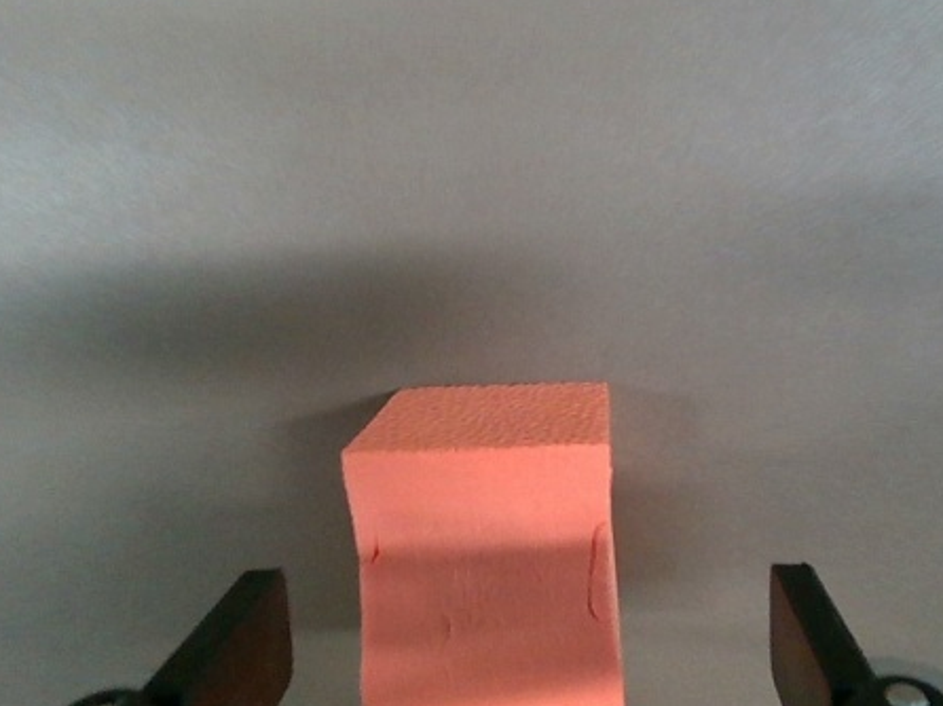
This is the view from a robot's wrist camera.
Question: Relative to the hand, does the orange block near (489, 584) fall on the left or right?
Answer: left

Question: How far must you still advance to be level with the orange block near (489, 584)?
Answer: 1.7 centimetres

